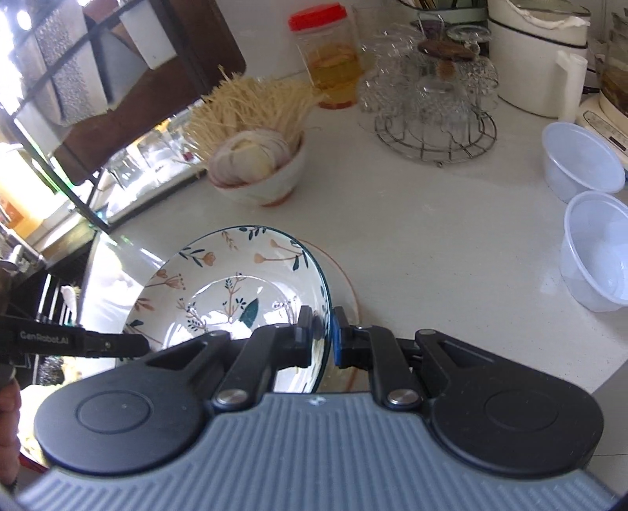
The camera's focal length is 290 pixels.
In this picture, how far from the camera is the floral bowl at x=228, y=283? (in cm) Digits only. 20.8
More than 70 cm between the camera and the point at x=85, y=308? no
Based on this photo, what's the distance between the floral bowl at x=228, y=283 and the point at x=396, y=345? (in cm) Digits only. 15.6
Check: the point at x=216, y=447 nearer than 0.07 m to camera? yes
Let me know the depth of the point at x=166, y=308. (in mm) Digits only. 207
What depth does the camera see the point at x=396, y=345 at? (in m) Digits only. 0.082
